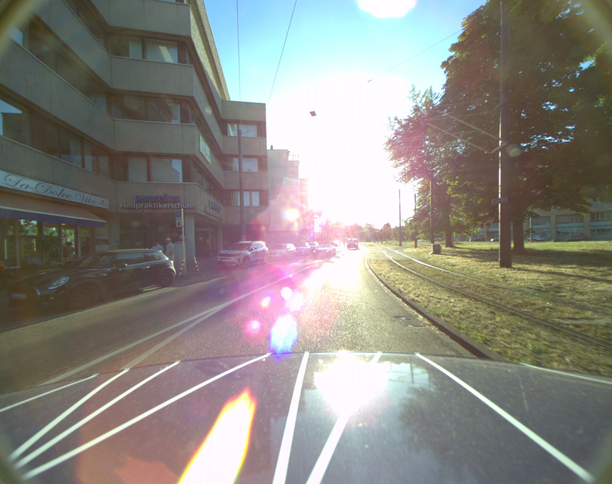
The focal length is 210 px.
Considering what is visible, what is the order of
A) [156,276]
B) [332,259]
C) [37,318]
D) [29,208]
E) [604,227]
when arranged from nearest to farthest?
[37,318]
[156,276]
[29,208]
[332,259]
[604,227]

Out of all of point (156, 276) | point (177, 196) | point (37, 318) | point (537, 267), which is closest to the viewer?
point (37, 318)

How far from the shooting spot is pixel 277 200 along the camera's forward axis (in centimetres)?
3949

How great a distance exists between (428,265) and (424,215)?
12.5 meters

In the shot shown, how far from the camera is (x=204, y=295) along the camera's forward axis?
23.3 ft

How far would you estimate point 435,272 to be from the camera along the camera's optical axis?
10292 mm

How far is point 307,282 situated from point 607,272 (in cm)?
1012

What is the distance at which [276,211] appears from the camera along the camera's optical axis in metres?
39.5

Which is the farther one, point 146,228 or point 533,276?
point 146,228

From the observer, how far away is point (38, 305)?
4908mm

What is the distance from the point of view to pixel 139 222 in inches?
716

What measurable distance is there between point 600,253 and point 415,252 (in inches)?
439

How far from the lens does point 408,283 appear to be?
7.79m

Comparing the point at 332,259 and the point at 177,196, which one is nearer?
the point at 177,196

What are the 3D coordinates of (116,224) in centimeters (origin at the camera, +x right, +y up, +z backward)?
(-1258, 131, -1416)

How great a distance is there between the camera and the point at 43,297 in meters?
4.86

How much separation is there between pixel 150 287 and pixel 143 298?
0.41 metres

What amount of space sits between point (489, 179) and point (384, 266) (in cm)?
806

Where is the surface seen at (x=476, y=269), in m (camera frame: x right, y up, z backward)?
(8.05, -1.18, -10.21)

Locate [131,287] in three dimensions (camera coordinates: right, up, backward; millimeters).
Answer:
(-5490, -1333, -6716)

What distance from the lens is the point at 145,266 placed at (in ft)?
23.8

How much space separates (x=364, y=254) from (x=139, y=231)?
2168 centimetres
